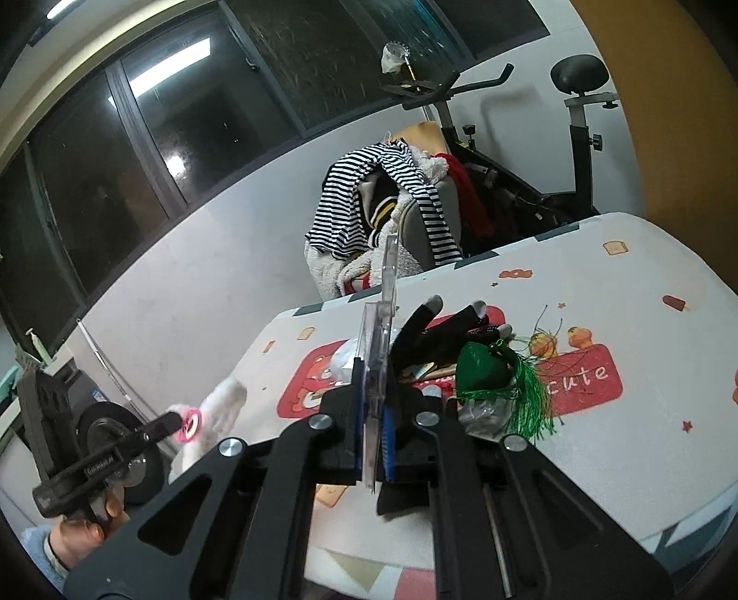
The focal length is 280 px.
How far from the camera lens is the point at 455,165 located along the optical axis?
2.719 ft

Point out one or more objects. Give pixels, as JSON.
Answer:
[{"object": "packet", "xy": [380, 342]}]

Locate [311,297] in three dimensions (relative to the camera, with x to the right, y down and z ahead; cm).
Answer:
(-26.9, 0.9, 128.6)

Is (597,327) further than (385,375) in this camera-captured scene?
Yes

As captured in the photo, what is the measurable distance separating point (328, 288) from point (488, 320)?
2.558 feet

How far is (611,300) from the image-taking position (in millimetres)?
264

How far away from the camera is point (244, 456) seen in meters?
0.062

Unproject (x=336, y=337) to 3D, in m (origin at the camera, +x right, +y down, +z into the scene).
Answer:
(-0.066, 0.083, 0.560)

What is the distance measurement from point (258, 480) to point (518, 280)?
449 mm

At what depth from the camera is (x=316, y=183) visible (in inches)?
47.37

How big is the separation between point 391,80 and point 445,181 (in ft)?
3.798

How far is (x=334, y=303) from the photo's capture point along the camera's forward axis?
713 millimetres

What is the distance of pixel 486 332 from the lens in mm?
327

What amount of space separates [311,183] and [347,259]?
0.444 meters

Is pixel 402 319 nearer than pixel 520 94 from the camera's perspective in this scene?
Yes

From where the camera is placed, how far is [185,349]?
3.522ft

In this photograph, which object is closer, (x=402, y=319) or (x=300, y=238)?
(x=402, y=319)

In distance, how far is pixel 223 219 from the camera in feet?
3.483
